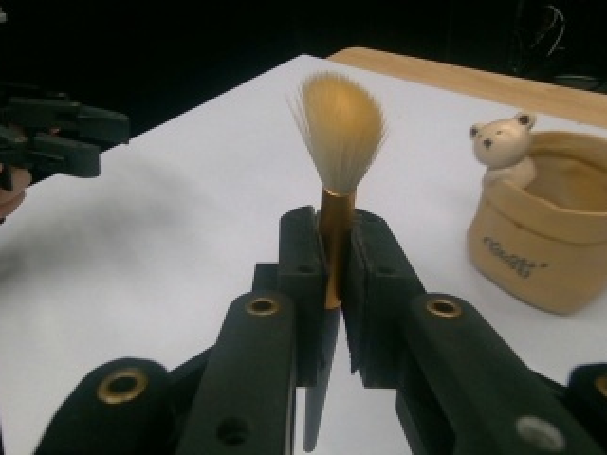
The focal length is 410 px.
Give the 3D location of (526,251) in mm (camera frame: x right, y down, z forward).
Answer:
(117, 13, 220)

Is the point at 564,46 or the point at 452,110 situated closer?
the point at 452,110

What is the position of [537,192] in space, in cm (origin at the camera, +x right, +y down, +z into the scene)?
(14.8, -2.2, 26.3)

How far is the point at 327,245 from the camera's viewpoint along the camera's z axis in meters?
0.098

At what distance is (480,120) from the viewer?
16.02 inches

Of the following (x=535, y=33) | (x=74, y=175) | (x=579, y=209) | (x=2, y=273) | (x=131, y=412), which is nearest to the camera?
(x=131, y=412)

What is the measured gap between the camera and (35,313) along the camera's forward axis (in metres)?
0.319

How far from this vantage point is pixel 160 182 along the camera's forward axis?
1.416 ft

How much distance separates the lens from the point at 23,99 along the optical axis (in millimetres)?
304

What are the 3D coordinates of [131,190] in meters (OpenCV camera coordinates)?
(-0.182, -0.039, 0.431)

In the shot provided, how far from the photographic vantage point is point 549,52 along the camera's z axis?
1653 millimetres

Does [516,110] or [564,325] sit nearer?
[564,325]

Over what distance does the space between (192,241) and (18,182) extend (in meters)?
0.141

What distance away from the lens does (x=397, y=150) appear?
0.395m

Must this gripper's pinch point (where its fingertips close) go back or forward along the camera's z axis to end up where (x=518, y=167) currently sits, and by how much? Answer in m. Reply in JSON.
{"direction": "forward", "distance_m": 0.102}

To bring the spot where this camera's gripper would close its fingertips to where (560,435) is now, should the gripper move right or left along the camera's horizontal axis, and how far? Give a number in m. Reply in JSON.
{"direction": "right", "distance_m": 0.022}

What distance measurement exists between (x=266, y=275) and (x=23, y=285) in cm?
34.9

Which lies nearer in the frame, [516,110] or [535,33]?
[516,110]

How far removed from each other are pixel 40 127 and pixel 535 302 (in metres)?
0.363

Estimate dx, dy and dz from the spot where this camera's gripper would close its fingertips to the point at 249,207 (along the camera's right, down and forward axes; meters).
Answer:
(-0.055, -0.024, 0.259)

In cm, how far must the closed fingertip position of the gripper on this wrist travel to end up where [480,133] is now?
14.8

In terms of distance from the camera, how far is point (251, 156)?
439 millimetres

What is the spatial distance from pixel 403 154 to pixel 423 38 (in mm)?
1199

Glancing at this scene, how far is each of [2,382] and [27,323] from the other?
0.162ft

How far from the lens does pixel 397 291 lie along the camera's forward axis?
7.7 centimetres

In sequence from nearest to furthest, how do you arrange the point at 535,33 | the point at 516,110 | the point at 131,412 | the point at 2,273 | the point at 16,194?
1. the point at 131,412
2. the point at 16,194
3. the point at 2,273
4. the point at 516,110
5. the point at 535,33

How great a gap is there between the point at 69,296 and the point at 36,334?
3.6 centimetres
